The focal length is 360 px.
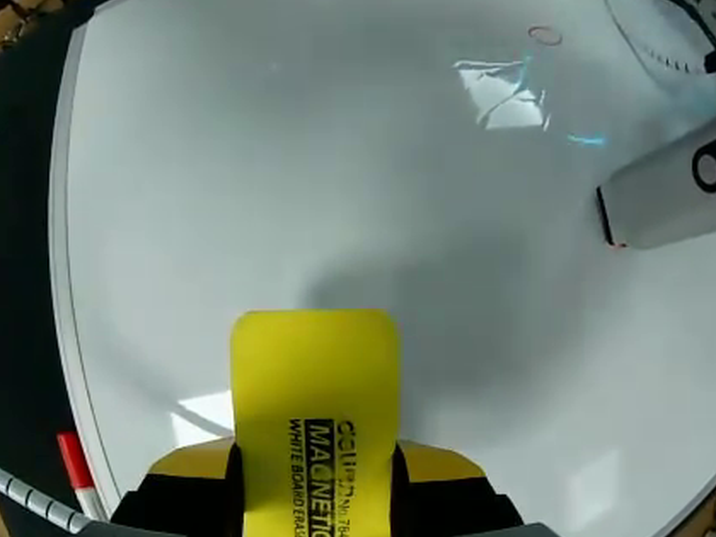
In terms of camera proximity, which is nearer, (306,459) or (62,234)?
(306,459)

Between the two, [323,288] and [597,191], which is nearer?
[323,288]

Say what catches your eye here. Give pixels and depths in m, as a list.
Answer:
- yellow eraser [312,425]: 0.094 m

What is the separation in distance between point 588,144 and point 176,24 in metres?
0.304

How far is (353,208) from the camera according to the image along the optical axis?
179 mm

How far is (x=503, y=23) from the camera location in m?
0.212

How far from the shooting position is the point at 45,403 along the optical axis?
149 millimetres

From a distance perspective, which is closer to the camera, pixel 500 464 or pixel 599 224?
pixel 500 464

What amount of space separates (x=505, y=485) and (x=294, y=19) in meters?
0.316

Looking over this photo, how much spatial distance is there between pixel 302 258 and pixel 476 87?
15.2 cm

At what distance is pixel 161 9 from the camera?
0.202m

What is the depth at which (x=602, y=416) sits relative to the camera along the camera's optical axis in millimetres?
169

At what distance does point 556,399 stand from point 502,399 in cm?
3.7

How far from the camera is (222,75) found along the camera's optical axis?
0.190 meters

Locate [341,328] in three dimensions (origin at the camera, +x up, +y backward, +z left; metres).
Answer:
(-0.017, -0.100, 0.004)

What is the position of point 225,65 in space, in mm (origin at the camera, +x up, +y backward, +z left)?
(131, -191, 80)

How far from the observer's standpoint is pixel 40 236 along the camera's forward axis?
166mm

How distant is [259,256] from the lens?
6.77 inches
